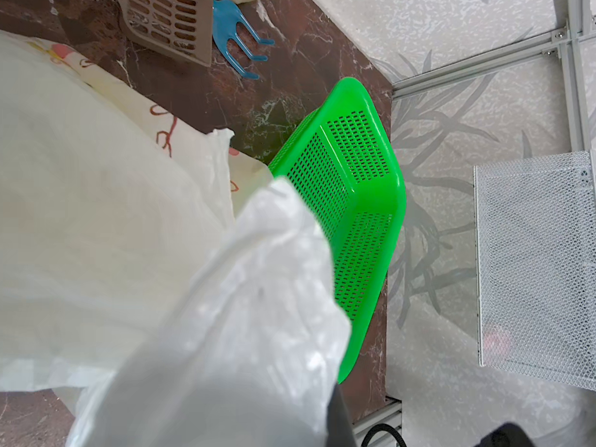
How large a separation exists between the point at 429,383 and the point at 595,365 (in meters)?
0.301

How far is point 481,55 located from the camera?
0.714m

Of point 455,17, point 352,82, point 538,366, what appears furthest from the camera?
point 455,17

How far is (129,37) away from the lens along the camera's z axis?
13.05 inches

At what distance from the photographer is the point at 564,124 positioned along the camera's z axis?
0.619 m

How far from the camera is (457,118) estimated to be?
0.761 meters

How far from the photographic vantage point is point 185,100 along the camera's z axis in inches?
15.11

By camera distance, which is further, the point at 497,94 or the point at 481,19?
the point at 497,94

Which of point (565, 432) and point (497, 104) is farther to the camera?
point (497, 104)

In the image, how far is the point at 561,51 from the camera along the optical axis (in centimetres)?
61.3

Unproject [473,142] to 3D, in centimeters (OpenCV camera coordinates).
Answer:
(41.0, -17.7, 73.2)

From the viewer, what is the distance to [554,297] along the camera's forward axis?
1.919 ft

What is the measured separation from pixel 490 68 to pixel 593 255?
1.409ft

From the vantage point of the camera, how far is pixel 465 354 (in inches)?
27.16

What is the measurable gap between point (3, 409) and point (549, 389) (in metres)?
0.768

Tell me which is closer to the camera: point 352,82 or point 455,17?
point 352,82

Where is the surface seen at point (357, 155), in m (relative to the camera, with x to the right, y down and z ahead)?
(0.111, -0.118, 0.588)

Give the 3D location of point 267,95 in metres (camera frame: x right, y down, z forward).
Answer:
(-0.045, -0.181, 0.483)

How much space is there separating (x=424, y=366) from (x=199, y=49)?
729mm

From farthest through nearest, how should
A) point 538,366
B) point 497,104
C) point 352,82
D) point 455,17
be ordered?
1. point 497,104
2. point 455,17
3. point 538,366
4. point 352,82

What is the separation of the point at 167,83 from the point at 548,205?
2.229ft

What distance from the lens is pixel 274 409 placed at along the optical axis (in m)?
0.090

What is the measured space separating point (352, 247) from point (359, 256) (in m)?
0.027
